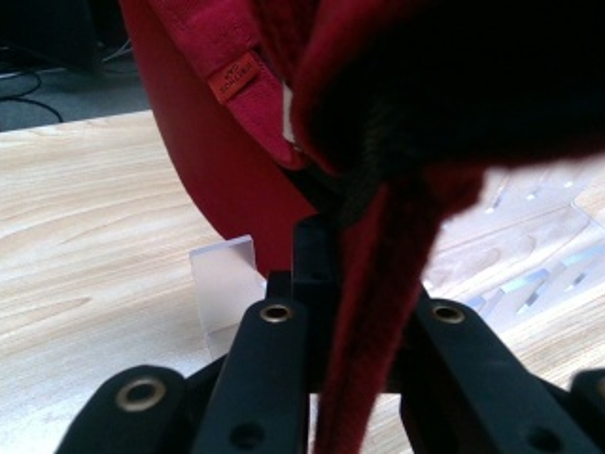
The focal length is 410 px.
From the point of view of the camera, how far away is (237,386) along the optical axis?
5.7cm

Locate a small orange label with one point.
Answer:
(235, 76)

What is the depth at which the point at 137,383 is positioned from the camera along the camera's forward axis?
0.059 meters

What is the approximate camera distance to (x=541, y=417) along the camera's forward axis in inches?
2.02

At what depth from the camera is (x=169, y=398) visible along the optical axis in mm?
56

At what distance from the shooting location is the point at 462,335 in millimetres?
68

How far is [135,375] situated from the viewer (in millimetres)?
60

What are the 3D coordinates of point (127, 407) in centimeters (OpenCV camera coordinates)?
(-2.3, 2.4, 5.4)

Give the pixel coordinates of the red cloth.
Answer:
(218,180)

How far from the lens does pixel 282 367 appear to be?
0.061m

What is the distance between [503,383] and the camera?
5.8 cm

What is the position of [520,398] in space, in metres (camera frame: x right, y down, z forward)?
(0.029, 0.023, 0.055)
